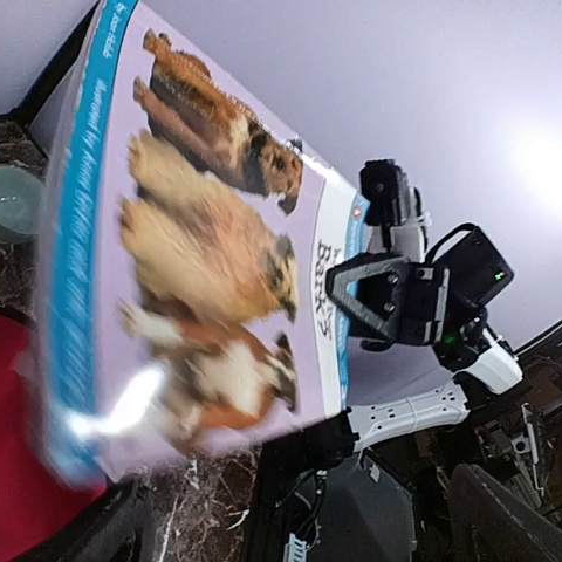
the cover at [189, 258] horizontal side vs hand = left
Gripper-view vertical move to the cover at [189, 258] = up
the cover at [189, 258] depth (from camera) = 15.3 cm
